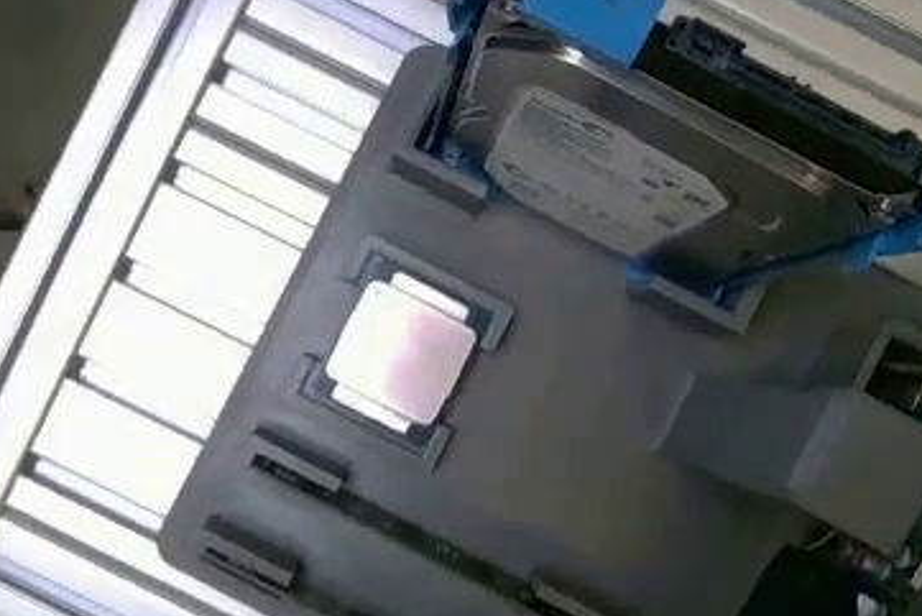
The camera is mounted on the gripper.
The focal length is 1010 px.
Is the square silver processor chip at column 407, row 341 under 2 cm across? No
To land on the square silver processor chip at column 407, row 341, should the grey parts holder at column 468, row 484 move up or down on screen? Up
